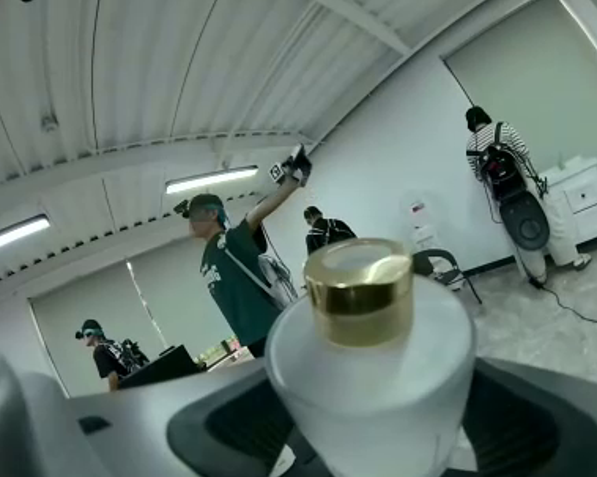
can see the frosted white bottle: yes
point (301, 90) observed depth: 2.50 m
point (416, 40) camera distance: 1.87 m
